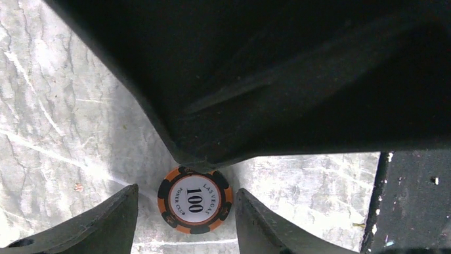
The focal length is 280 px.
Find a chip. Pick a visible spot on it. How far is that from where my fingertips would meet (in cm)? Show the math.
Where the fingertips would meet: pixel (186, 193), depth ≈ 14.9 cm
Chip: pixel (195, 197), depth ≈ 15.2 cm
Ahead = object depth − fingertip depth = 15.2 − 14.9 = 0.3 cm
Right of the fingertips ≈ 0.5 cm
Down from the fingertips ≈ 0.3 cm
Total distance = √(ahead² + right² + down²) = √(0.3² + 0.5² + 0.3²) = 0.7 cm
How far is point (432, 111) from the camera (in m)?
0.038
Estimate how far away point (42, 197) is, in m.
0.153
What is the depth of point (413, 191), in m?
0.154
